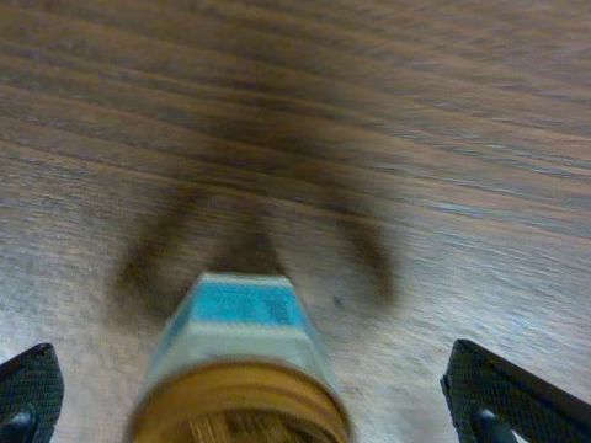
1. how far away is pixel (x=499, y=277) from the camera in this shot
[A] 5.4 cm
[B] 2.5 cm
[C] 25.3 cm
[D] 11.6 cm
[D]
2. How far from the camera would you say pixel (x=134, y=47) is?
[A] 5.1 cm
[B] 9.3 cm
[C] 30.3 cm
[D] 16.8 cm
[B]
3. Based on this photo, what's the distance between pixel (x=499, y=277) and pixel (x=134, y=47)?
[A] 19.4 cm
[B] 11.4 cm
[B]
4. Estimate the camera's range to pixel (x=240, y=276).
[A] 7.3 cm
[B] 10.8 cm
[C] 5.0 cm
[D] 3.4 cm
[B]
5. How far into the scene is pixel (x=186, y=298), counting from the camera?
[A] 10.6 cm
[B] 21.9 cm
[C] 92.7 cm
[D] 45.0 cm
[A]
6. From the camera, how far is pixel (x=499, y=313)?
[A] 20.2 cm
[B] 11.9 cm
[B]
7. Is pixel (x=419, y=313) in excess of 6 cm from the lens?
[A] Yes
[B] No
[A]
